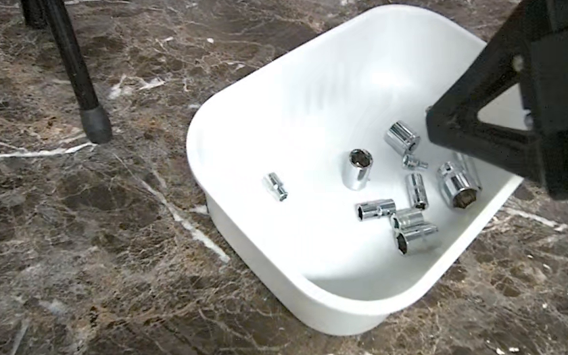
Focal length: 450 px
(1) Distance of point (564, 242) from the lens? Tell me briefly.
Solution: Somewhere near 322 millimeters.
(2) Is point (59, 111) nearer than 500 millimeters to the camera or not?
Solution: Yes
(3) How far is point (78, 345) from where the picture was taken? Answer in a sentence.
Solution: It's roughly 257 millimeters from the lens.
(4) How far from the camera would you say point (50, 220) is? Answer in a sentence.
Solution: It's 300 millimeters away.
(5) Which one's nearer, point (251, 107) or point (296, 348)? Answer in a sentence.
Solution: Pretty sure it's point (296, 348).
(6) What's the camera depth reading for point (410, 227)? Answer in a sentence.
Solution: I'd estimate 304 millimeters.
